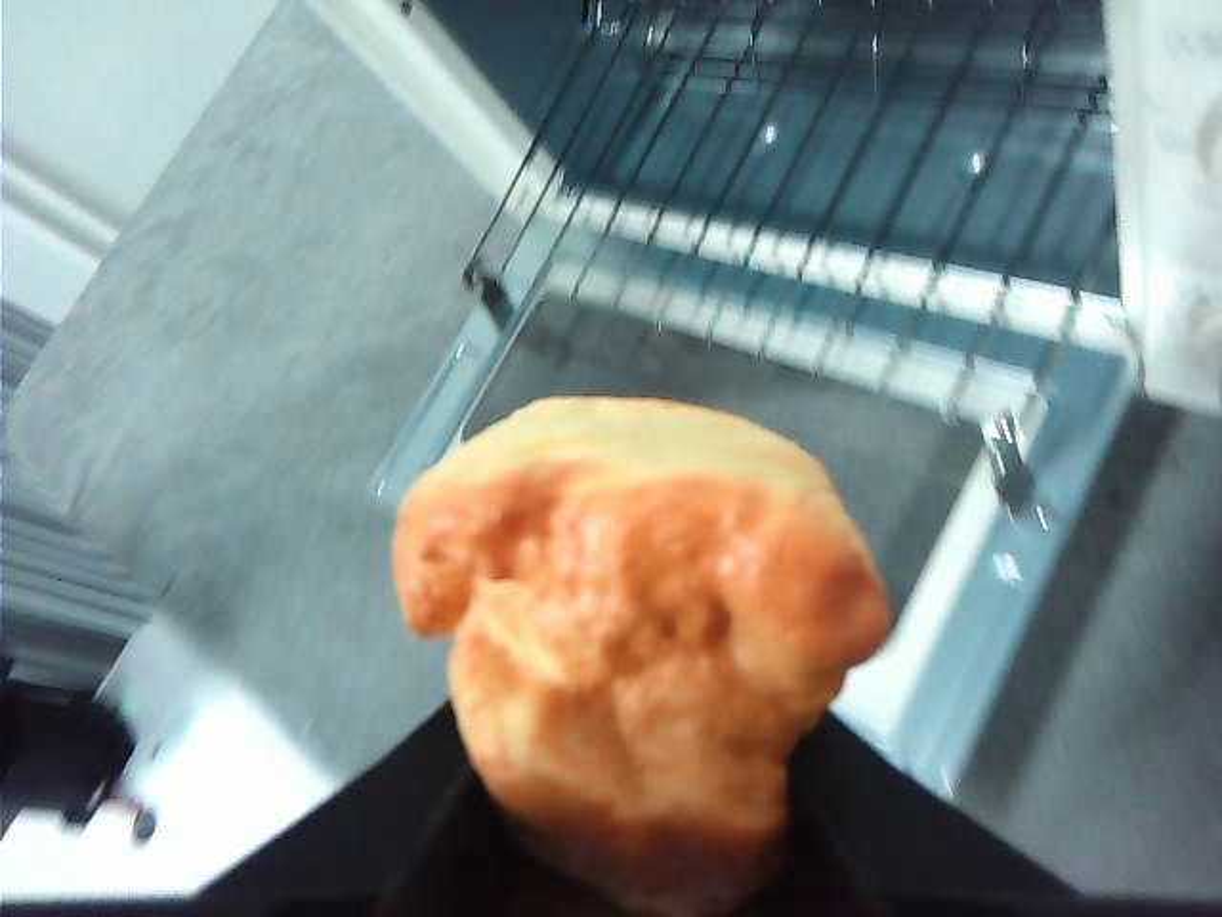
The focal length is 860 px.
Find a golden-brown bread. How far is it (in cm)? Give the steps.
Position in the image: (640, 612)
Opposite edges: (397, 523), (812, 726)
Size in the image = √((812 - 397)² + (726 - 523)²) = 462 px
Real size ≈ 4.4 cm
Depth = focal length · real size / size in the image = 860 · 4.4 / 462 = 8.2 cm
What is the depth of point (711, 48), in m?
0.43
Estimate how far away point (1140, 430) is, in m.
0.30
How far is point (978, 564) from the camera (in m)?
0.31
